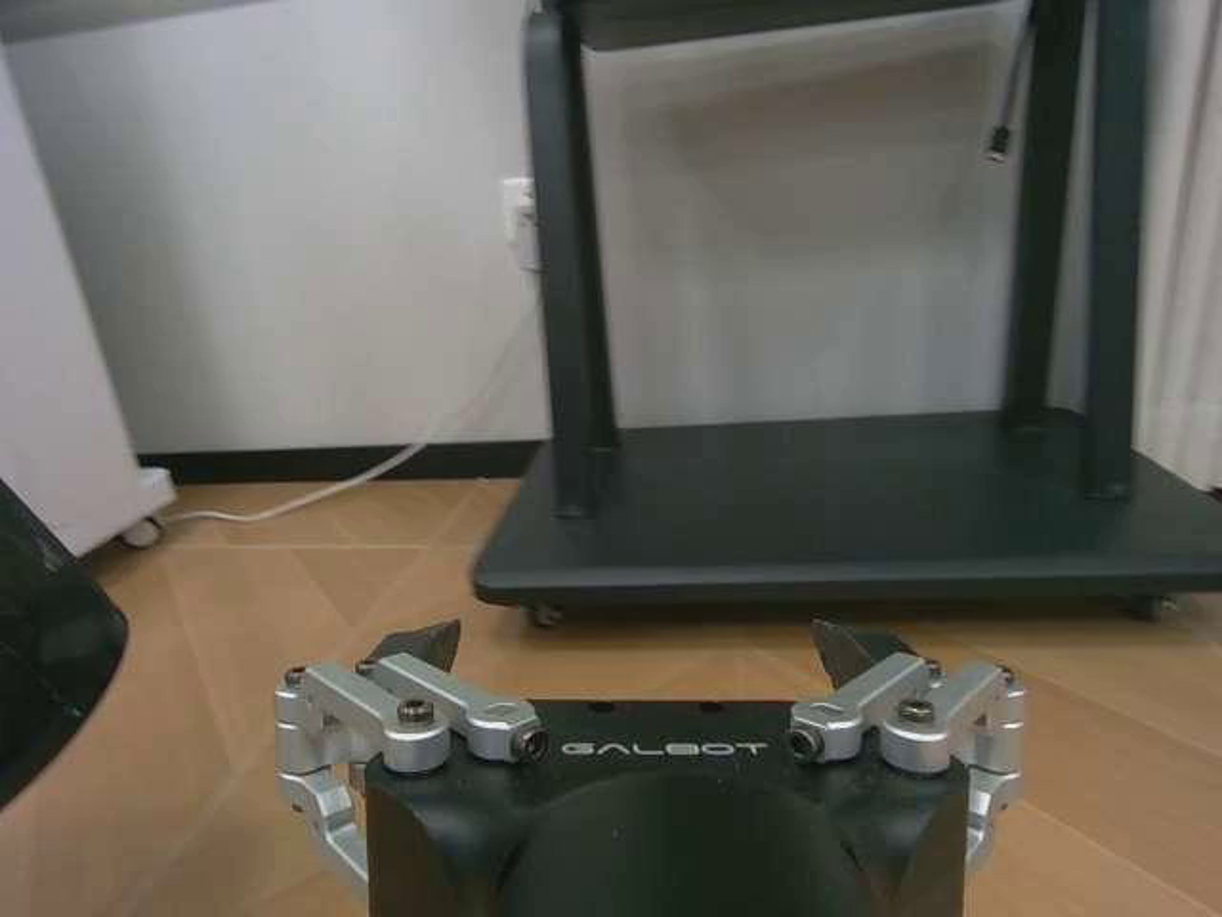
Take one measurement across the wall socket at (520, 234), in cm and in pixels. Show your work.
Actual span ≈ 11.5 cm
Edge pixels: (517, 178), (523, 267)
Span in the image = √((523 − 517)² + (267 − 178)²) = 89 px
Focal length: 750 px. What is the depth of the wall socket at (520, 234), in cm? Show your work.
Distance = focal length × actual span ÷ span in the image = 750 × 11.5 ÷ 89 = 96.9 cm
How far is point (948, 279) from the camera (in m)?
0.94
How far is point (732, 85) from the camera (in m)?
0.91
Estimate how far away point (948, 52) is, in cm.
85.7
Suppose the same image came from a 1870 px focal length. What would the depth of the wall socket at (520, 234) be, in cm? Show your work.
Distance = focal length × actual span ÷ span in the image = 1870 × 11.5 ÷ 89 = 241.6 cm
